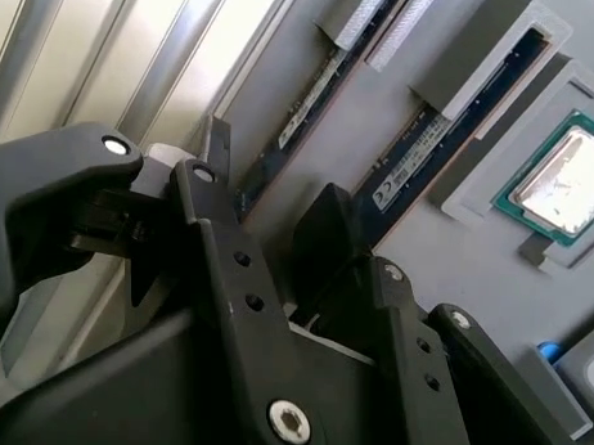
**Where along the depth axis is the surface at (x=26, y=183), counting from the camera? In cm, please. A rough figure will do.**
about 8 centimetres

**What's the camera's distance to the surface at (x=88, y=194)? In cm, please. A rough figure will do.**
about 10 centimetres

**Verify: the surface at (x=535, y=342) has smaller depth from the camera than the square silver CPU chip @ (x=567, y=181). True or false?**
false

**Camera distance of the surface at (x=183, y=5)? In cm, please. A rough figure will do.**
about 14 centimetres

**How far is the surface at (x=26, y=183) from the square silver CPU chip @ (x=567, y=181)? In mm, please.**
about 157 millimetres

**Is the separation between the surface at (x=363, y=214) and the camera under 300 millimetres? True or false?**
true

